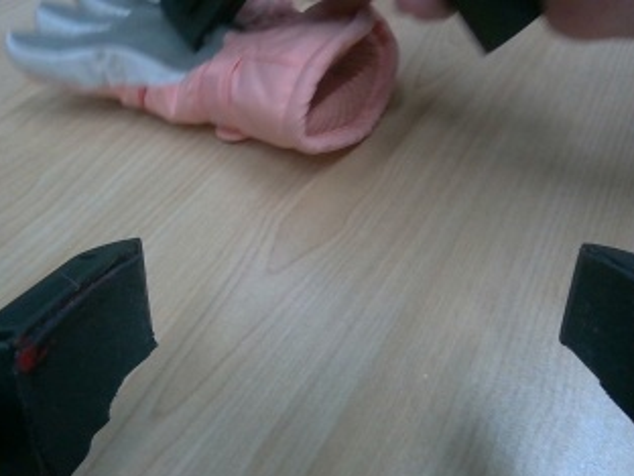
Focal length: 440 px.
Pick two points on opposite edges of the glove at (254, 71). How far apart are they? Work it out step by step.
True span ≈ 19.7 cm
Edges: (6, 47), (392, 85)
Span in pixels = √((392 - 6)² + (85 - 47)²) = 388 px
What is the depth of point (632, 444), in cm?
11.6
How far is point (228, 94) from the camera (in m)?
0.188
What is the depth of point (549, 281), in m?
0.148
